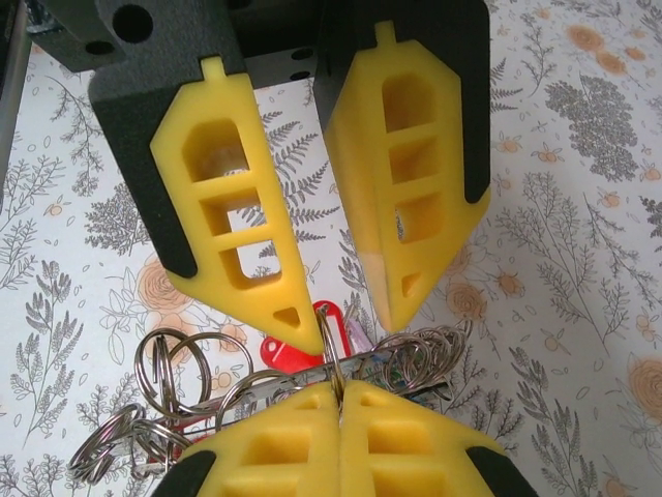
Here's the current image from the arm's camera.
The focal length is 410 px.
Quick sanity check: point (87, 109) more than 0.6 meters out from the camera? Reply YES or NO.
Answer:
NO
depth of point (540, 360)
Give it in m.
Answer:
0.272 meters
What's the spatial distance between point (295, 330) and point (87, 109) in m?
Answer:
0.332 meters
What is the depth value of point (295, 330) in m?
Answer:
0.088 meters
